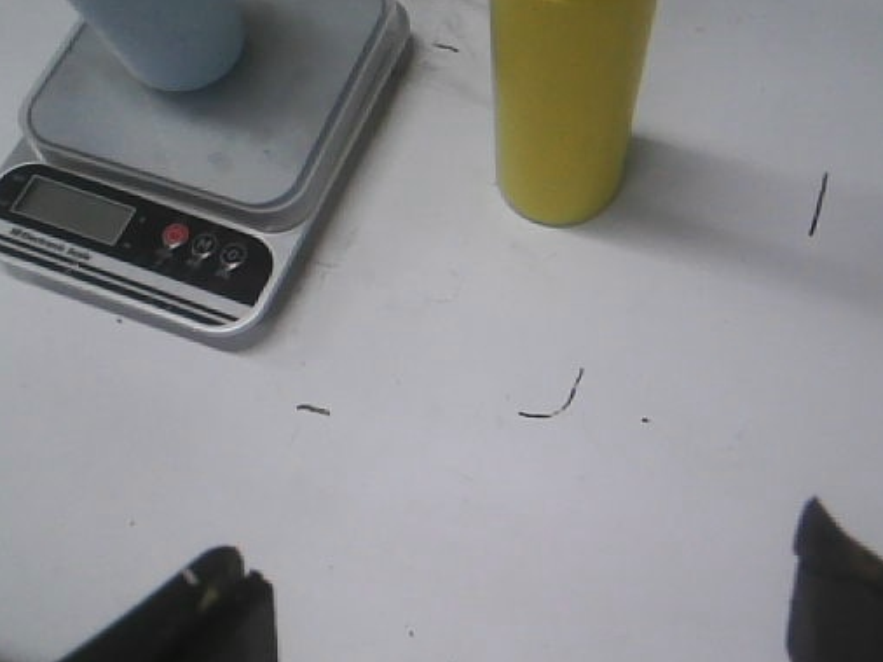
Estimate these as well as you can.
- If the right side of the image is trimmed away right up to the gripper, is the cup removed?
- no
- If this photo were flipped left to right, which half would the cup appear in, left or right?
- right
